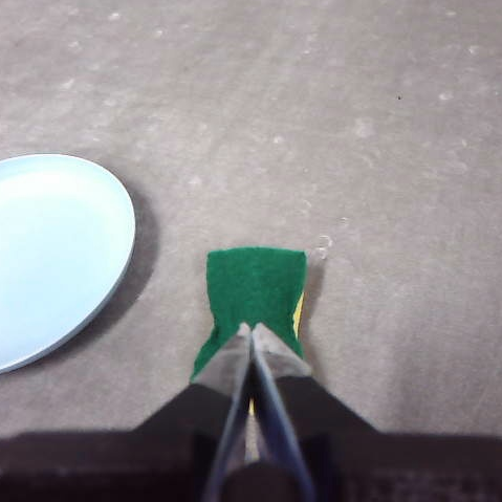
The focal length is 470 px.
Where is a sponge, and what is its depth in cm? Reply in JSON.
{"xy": [255, 282], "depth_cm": 30.0}
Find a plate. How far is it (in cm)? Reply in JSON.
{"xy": [21, 244], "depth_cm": 37.7}
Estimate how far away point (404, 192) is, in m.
0.38
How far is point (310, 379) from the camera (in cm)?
10.0
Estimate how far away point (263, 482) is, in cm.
7.0
